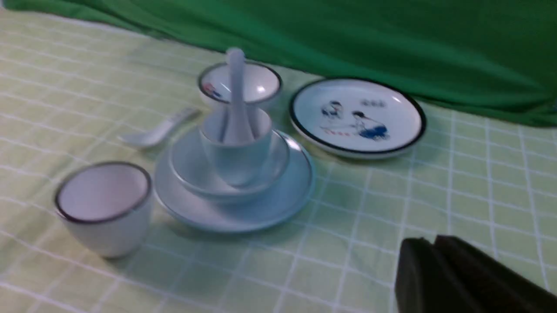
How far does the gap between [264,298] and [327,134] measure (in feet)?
0.833

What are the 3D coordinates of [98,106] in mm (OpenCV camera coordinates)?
(-262, -80, 554)

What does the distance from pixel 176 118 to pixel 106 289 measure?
0.824 ft

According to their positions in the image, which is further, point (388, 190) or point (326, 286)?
point (388, 190)

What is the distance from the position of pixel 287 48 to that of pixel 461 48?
26.9 centimetres

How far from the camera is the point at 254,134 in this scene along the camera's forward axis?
1.383 ft

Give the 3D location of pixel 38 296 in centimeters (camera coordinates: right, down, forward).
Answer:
(-21.5, 11.5, 34.2)

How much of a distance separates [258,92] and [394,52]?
22.6 cm

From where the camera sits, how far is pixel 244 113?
42.2 cm

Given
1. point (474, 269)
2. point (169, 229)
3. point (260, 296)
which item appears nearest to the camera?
point (474, 269)

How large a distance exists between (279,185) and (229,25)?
35.2 centimetres

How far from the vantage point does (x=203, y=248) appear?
0.393 meters

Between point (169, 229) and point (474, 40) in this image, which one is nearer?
point (169, 229)

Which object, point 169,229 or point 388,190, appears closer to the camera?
point 169,229

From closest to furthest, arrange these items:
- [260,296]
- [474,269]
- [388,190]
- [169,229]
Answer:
[474,269] → [260,296] → [169,229] → [388,190]

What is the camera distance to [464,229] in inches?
17.28

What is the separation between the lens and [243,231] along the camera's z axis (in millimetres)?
391

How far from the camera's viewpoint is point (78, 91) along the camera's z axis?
576 millimetres

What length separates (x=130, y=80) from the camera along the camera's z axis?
607mm

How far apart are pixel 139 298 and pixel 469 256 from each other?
0.321m

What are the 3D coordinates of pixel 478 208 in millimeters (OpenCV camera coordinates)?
(225, 52, 464)

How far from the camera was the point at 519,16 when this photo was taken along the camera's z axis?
53.1 centimetres

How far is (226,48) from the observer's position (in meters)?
0.692
